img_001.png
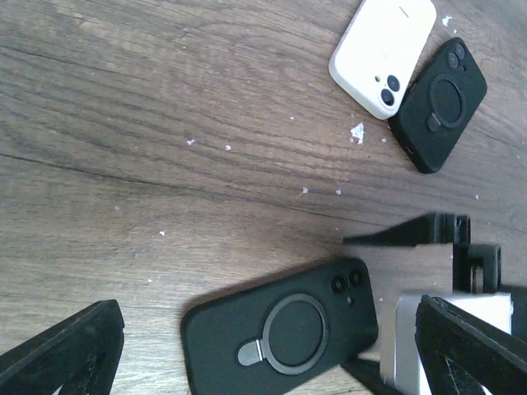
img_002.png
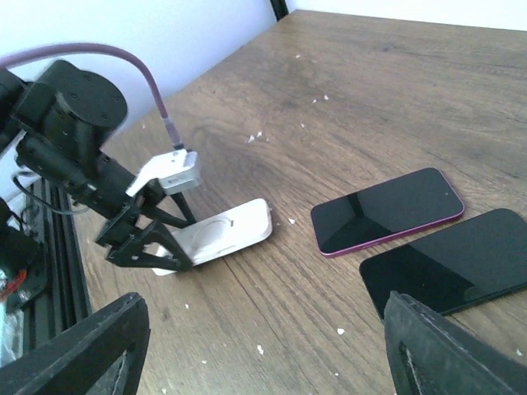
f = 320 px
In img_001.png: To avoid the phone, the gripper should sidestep left.
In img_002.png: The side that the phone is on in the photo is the right.
